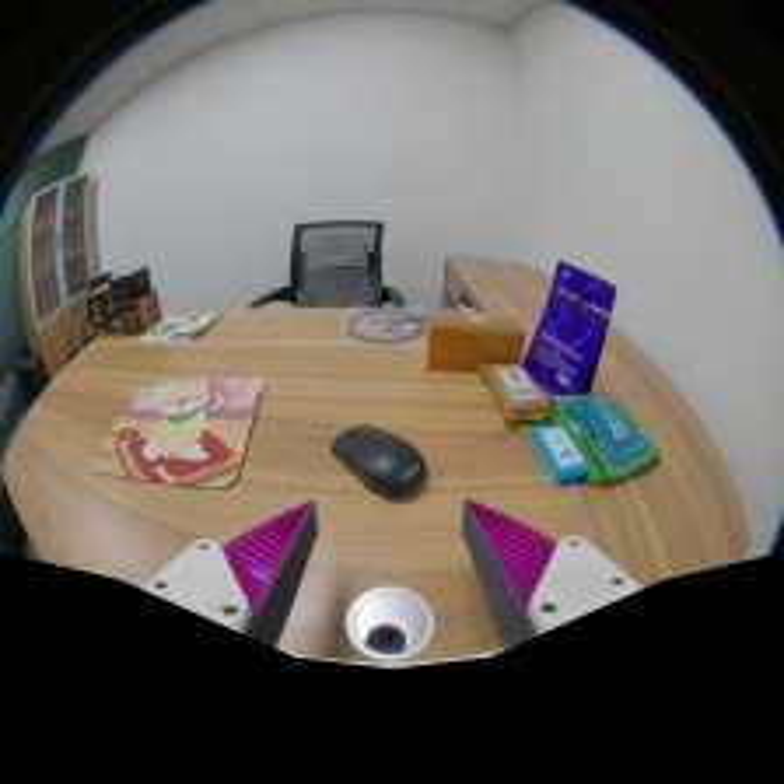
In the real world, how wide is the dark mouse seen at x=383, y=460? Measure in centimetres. approximately 5.6 centimetres
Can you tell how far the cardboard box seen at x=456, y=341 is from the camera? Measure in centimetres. approximately 45.0 centimetres
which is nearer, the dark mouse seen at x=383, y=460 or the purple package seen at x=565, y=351 the dark mouse
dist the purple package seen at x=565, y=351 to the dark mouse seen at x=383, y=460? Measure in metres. approximately 0.321 metres
